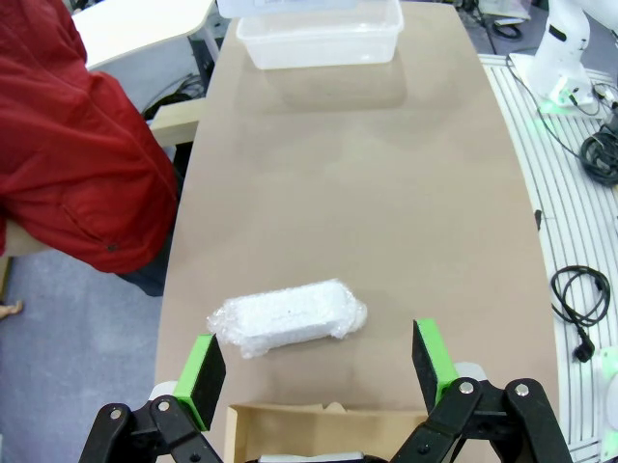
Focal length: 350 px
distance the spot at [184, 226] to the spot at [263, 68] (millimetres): 376
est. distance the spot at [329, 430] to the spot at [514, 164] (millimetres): 519
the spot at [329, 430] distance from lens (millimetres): 411
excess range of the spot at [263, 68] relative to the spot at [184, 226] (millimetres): 117
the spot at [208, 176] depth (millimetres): 597
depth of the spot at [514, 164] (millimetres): 535
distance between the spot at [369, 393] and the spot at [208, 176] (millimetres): 441
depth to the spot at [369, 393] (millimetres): 428
